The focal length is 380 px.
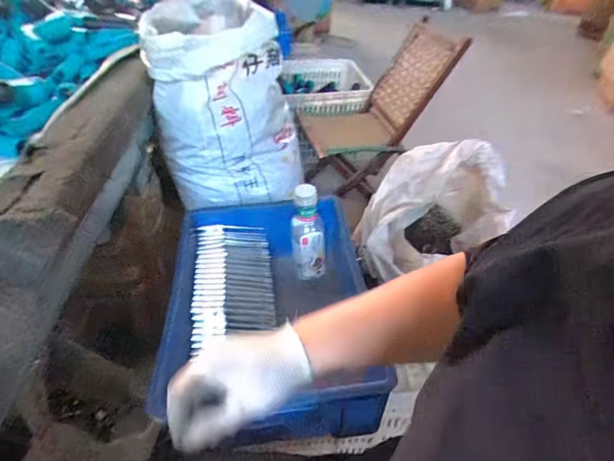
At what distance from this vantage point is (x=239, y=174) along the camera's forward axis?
86.7 centimetres

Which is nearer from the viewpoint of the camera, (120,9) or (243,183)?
(243,183)

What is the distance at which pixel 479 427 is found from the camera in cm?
22.8

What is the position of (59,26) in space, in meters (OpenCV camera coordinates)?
(-0.517, -0.426, 0.803)

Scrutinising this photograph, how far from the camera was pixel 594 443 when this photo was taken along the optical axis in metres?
0.209

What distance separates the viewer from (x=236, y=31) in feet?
2.554

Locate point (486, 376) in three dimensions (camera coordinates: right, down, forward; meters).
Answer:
(0.106, 0.086, 0.226)

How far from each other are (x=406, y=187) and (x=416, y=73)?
729 mm

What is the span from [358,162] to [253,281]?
0.855m

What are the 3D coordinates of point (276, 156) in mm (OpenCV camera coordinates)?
(-74, -180, 929)

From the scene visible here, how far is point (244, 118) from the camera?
0.792 metres

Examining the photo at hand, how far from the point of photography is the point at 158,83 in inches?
28.49

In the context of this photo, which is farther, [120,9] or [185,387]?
[120,9]

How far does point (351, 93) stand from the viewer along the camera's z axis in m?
1.885

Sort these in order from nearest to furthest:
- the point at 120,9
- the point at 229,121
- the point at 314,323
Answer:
the point at 314,323 → the point at 229,121 → the point at 120,9

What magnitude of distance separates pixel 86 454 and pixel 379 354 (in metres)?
0.272

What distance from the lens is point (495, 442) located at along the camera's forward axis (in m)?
0.225

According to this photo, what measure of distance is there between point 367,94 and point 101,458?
173.6 centimetres

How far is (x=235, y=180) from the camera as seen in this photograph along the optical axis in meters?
0.870

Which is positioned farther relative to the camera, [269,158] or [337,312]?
[269,158]

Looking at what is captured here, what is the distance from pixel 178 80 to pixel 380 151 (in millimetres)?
818

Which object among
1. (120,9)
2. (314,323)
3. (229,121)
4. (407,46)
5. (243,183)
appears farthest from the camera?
(407,46)

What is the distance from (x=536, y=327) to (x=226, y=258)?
570 millimetres
